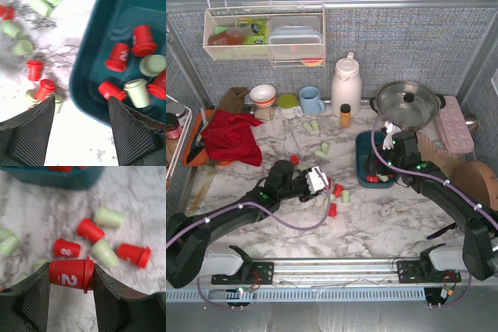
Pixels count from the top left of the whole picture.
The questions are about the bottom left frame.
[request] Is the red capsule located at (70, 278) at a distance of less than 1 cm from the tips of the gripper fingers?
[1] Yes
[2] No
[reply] [2] No
